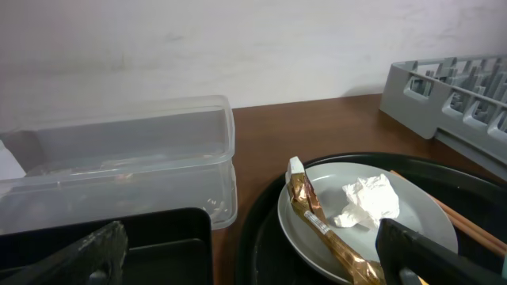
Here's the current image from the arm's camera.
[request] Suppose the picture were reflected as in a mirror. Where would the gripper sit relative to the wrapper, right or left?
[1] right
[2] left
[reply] 1
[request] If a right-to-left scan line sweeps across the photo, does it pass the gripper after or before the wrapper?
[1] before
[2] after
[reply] 2
